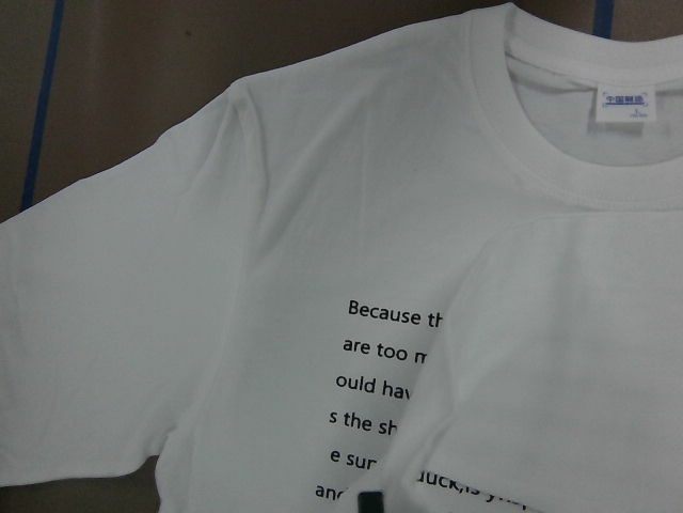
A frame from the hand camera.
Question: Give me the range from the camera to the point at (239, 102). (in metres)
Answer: approx. 0.343 m

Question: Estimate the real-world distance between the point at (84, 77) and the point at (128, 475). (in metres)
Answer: approx. 0.294 m

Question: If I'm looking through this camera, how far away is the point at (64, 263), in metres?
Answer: approx. 0.367 m

